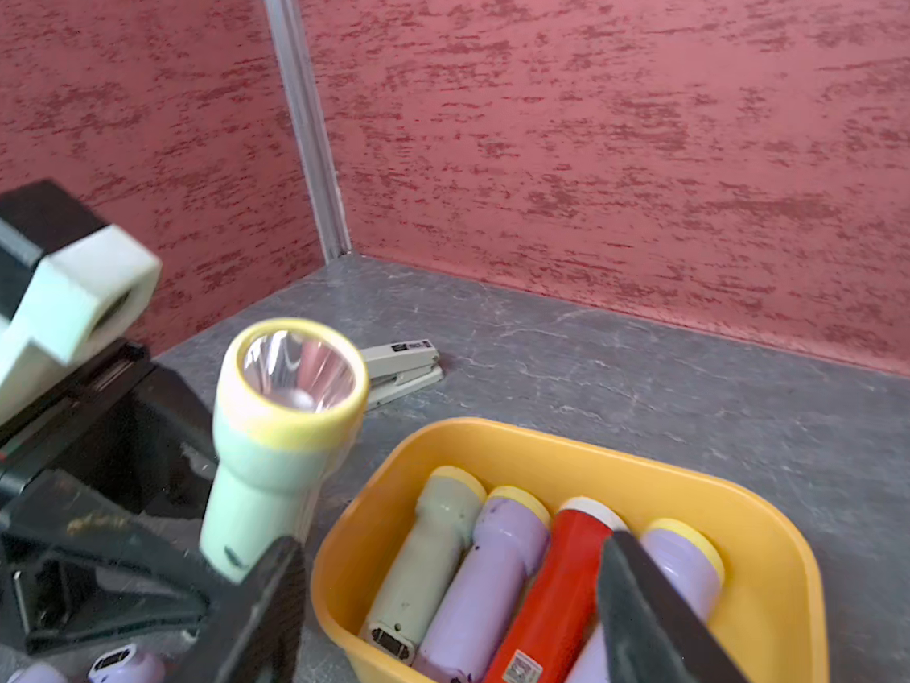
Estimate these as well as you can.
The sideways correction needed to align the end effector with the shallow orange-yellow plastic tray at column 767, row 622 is 17.4 cm right.
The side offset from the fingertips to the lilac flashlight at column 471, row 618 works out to 1.4 cm right.
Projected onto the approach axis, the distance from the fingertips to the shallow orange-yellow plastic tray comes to 12.0 cm.
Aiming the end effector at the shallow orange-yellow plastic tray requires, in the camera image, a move down.
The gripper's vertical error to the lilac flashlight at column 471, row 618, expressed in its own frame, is 19.9 cm down.
